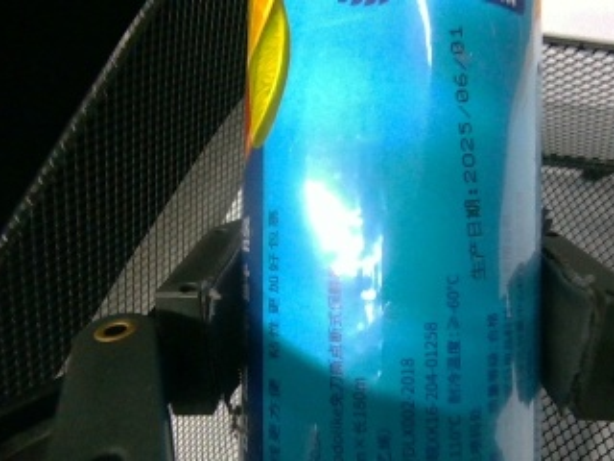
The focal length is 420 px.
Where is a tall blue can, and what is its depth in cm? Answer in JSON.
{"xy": [392, 193], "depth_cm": 6.2}
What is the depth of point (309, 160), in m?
0.063
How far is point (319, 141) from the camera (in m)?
0.062
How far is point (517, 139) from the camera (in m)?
0.066
